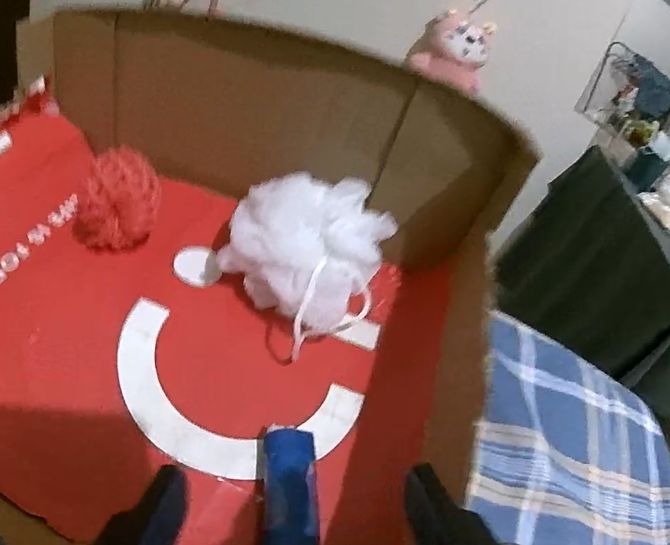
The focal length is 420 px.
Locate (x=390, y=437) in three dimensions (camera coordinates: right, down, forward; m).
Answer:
(0.029, 0.081, 0.199)

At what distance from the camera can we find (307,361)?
0.233 metres

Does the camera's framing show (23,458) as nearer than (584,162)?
Yes

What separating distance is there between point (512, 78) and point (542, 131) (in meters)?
0.166

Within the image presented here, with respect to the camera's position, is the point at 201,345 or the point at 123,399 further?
the point at 201,345

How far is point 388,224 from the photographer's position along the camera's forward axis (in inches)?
10.16

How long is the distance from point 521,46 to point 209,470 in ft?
3.699

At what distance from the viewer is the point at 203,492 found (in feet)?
0.533

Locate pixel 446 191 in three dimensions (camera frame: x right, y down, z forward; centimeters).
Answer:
(7.2, -5.4, 26.7)

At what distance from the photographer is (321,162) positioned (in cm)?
28.1

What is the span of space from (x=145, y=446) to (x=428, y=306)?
18.8 centimetres

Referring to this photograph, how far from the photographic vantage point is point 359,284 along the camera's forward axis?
0.789 ft

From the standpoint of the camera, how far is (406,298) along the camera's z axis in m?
0.289

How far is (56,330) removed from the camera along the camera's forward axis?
195mm

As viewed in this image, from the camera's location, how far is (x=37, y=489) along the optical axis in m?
0.133

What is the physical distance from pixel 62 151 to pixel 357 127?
0.768 feet

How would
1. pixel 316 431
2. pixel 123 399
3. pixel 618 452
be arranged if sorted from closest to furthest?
pixel 123 399, pixel 316 431, pixel 618 452

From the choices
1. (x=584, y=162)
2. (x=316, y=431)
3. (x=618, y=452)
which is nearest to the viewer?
(x=316, y=431)

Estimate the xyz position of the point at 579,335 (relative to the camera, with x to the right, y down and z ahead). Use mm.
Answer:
(496, 101, 746)

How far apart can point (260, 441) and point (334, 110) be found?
0.654ft

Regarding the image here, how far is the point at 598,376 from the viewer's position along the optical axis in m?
0.305

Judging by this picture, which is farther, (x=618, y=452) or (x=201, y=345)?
(x=618, y=452)

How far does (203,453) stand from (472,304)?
153mm
